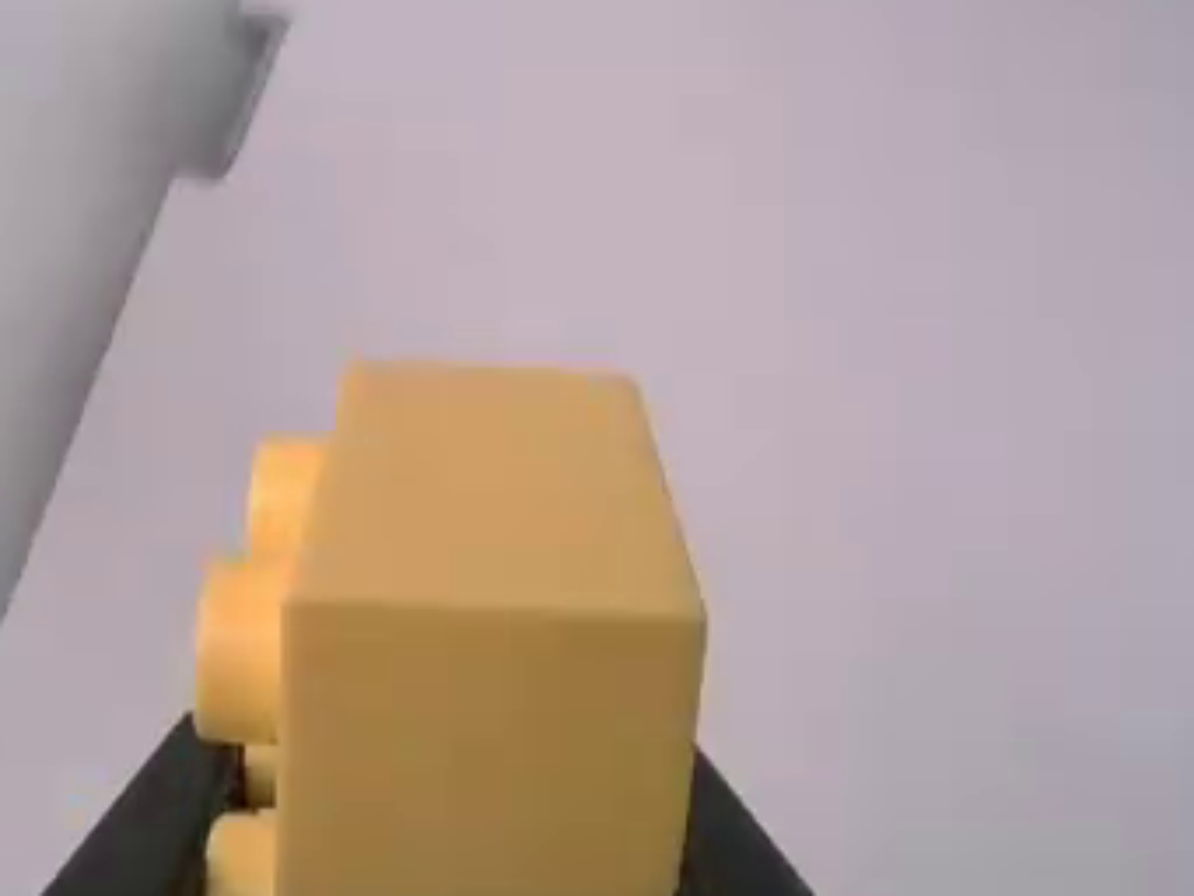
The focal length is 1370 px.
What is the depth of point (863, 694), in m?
0.29
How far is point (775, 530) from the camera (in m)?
0.32
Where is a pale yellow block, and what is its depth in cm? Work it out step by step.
Location: (498, 610)
Edge pixels: (283, 732), (692, 743)
Size in the image = sqrt((692 - 283)**2 + (743 - 732)**2) = 409 px
Real size ~ 2.0 cm
Distance = focal length * real size / size in the image = 1370 * 2.0 / 409 = 6.7 cm
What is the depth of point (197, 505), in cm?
44.3
